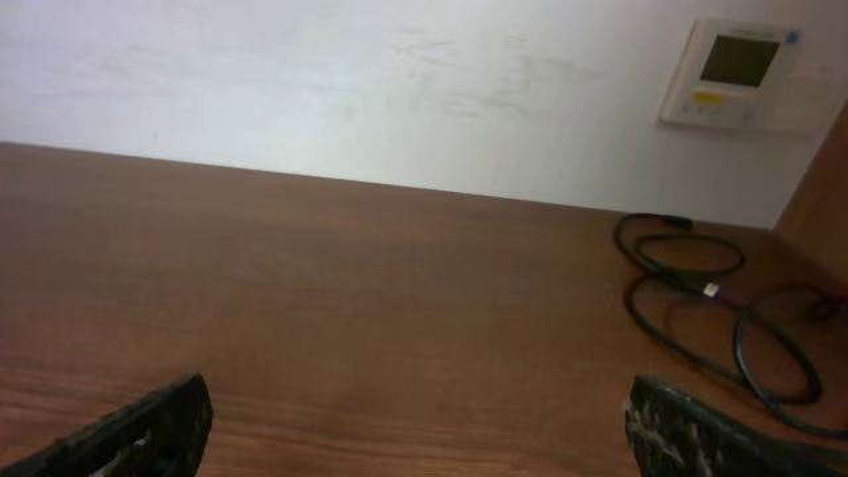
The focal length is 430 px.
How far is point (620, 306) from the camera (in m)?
0.43
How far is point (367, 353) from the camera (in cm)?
33.2
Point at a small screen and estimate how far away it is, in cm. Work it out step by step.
Position in the image: (734, 72)
Edges: (709, 56), (770, 65)
Size in pixels = sqrt((770 - 709)**2 + (65 - 56)**2) = 62 px
Real size ~ 7.9 cm
Distance from the camera = focal length * real size / size in pixels = 430 * 7.9 / 62 = 54.8 cm
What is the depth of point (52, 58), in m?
0.55
